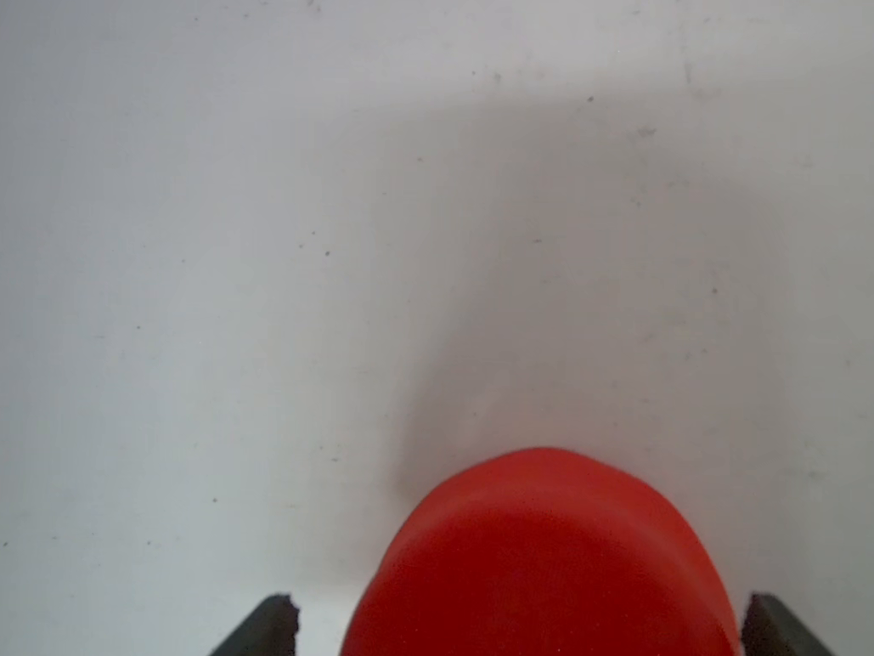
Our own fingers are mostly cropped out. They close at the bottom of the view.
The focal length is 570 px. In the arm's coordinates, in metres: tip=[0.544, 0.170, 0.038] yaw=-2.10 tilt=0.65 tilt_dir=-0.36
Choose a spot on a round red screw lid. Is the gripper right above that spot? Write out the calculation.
Round red screw lid: at (544, 642)
Going straight down, the gripper lands at: (519, 625)
Error right in the image ≈ 0.005 m
Error up in the image ≈ -0.001 m
Image right, in the arm's axes = (cos(yaw), sin(yaw)) = (cos(-2.10), sin(-2.10)) = (-0.505, -0.863)
Image up, in the arm's axes = (-sin(yaw), cos(yaw)) = (0.863, -0.505)
Move = error right · image right + error up · image up = 0.005 · (-0.505, -0.863) + (-0.001) · (0.863, -0.505) = (-0.003, -0.004) m
Target = tip + move = (0.544, 0.170) + (-0.003, -0.004) = (0.541, 0.166) m
Distance to move = √((-0.003)² + (-0.004)²) = 0.005 m
Lined up (within 0.02 m)? 0.005 < 0.02, so yes
